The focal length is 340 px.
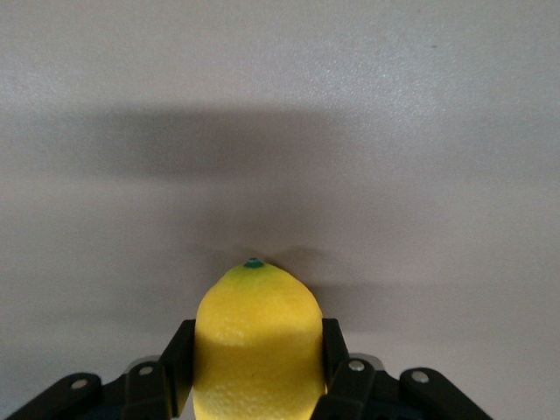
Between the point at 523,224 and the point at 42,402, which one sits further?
the point at 523,224

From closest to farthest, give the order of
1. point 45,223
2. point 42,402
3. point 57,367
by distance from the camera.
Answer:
point 42,402
point 45,223
point 57,367

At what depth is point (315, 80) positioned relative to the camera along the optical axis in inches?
5.48

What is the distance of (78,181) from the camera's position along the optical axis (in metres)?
0.15

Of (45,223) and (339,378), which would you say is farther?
(45,223)

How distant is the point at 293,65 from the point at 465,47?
69 mm

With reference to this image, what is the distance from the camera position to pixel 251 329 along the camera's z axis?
0.416 feet

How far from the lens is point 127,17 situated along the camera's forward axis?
135 mm

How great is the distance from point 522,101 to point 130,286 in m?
0.20

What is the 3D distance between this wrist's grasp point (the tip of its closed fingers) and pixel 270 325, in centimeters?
4.0

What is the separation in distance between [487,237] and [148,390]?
0.499 ft

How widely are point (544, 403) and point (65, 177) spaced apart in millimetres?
270

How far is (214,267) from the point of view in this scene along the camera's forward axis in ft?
0.54

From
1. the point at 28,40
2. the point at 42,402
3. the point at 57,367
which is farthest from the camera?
the point at 57,367

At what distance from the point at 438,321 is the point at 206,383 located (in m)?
0.12

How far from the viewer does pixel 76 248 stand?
0.538 feet

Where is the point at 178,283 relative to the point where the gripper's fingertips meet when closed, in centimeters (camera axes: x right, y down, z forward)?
(-4.0, -2.4, 0.4)

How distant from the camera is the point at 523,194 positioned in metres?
0.15

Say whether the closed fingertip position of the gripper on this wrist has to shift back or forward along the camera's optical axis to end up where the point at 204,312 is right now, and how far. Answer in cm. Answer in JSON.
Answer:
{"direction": "back", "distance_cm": 2.6}

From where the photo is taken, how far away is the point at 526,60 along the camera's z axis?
0.442 feet

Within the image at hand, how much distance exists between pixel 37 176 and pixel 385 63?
0.531ft

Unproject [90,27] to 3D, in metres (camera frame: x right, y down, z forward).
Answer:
(-0.078, -0.075, 0.136)

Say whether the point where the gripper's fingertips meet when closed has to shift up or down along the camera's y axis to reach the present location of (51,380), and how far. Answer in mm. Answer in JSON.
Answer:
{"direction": "down", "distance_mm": 35}

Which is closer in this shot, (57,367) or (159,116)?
(159,116)

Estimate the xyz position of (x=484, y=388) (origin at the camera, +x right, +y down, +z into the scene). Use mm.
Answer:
(108, 95, 180)

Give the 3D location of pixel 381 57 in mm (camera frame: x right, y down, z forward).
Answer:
(40, -62, 136)

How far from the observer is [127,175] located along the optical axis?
15.3 centimetres
